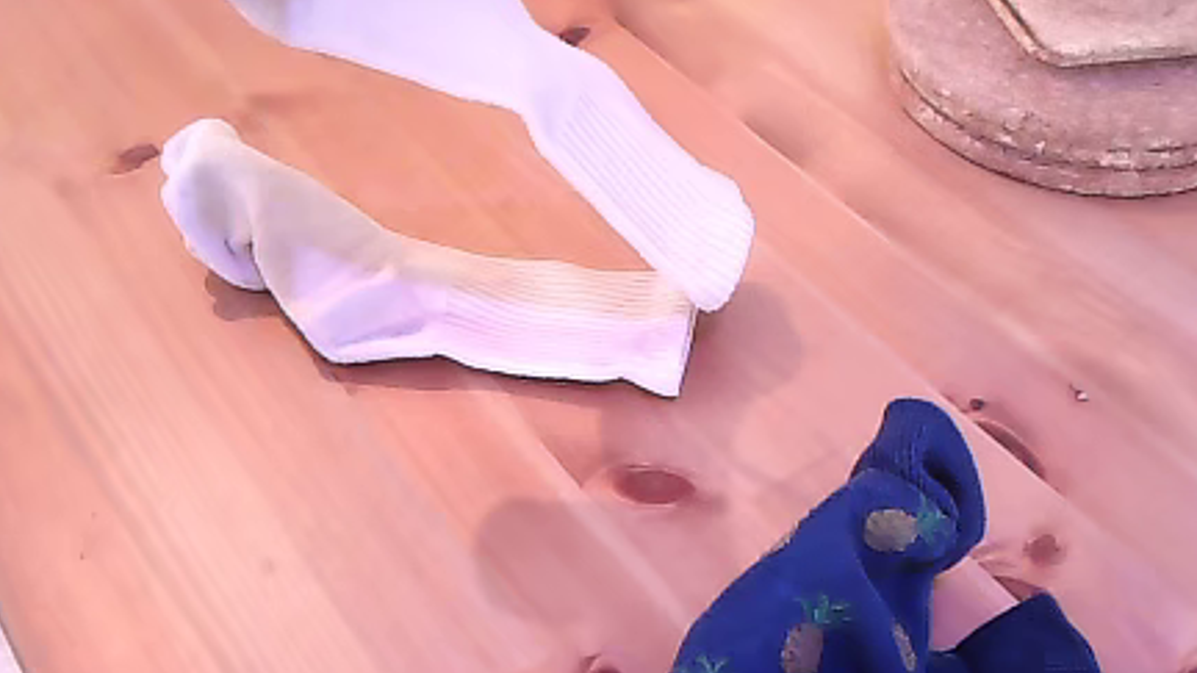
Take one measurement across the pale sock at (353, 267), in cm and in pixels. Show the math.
Actual span ~ 19.4 cm
Opposite edges: (165, 201), (680, 383)
Apparent span = sqrt((680 - 165)**2 + (383 - 201)**2) = 546 px
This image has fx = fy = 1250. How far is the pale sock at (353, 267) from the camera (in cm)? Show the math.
Distance = focal length * actual span / apparent span = 1250 * 19.4 / 546 = 44.4 cm
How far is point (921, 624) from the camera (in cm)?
36.1
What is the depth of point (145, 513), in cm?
41.9
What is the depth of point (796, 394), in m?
0.469
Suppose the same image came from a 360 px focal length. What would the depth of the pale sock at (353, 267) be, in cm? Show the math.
Distance = focal length * actual span / apparent span = 360 * 19.4 / 546 = 12.8 cm
